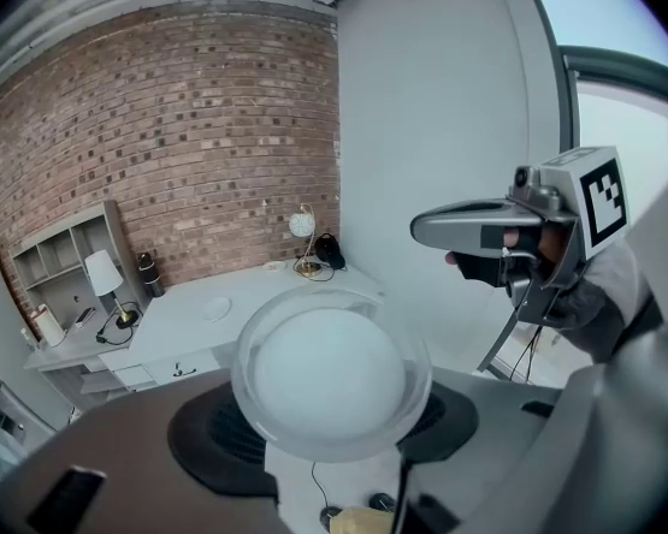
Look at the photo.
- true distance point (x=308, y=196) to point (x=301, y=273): 0.508 m
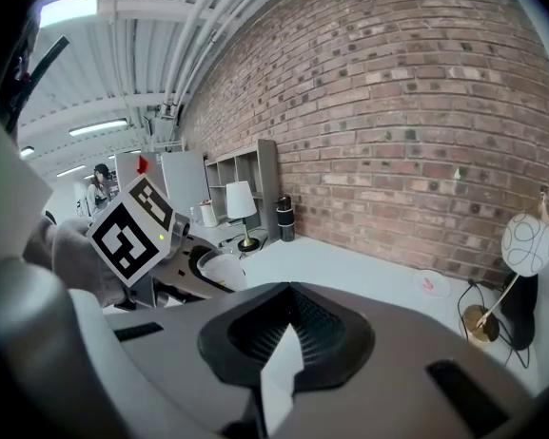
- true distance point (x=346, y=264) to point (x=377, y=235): 0.181 m
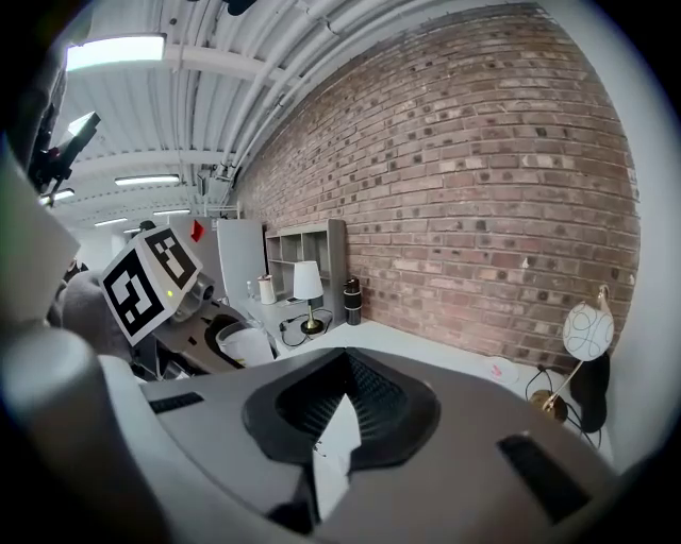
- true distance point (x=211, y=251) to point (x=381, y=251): 1.535 m
